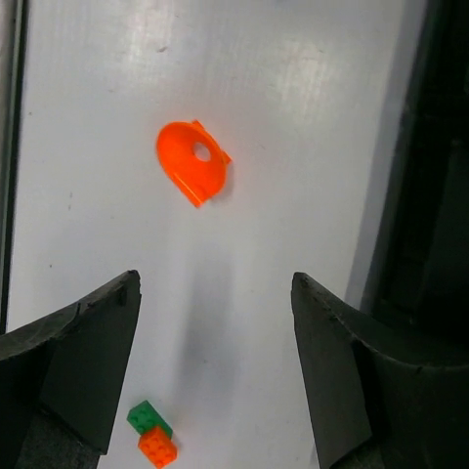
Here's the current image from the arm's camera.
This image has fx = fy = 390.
Operator: For someone being photographed and looking back at this camera, is the joined green-and-orange brick seen at (152, 434) on their right or left?
Robot: right
Operator: If you read the image row by row starting at the top edge, which of the joined green-and-orange brick seen at (152, 434) or the orange arch comes up first?
Robot: the orange arch
Operator: If you slide a sheet of paper up over the printed photo from its bottom edge, which of the joined green-and-orange brick seen at (152, 434) or the orange arch gets hidden first?
Robot: the joined green-and-orange brick
